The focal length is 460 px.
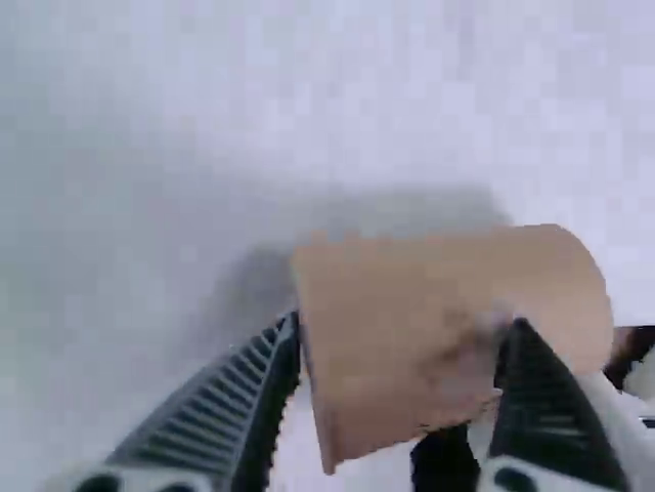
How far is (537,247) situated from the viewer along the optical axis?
14.2 centimetres

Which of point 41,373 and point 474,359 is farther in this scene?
point 41,373

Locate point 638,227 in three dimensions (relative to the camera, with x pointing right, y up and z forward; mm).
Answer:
(118, 6, 177)

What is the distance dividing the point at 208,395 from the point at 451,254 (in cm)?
8.0

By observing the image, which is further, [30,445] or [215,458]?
[30,445]

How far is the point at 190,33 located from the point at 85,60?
0.037 meters

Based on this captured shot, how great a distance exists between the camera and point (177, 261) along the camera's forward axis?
177 mm

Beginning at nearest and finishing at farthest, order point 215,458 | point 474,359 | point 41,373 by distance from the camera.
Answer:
point 215,458 → point 474,359 → point 41,373

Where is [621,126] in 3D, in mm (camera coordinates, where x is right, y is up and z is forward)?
(101, 40, 160)

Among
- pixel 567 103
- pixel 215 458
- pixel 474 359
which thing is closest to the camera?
pixel 215 458

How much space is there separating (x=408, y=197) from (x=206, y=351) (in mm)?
105

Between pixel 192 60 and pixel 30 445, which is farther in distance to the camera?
pixel 30 445

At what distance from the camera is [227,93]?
0.153 m

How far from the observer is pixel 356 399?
0.120 m

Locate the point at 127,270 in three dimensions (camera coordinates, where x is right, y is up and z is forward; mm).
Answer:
(-77, -10, 177)

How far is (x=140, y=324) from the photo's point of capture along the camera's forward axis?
18.8 centimetres

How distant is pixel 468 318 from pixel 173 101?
11.6 cm

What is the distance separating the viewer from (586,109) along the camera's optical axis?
0.159 m

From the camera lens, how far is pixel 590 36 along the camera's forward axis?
0.150m

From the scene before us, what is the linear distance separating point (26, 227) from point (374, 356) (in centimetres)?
13.7

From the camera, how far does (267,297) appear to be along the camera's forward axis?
0.185 meters

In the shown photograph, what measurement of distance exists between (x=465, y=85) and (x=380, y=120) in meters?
0.030

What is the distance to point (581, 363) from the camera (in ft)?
0.455
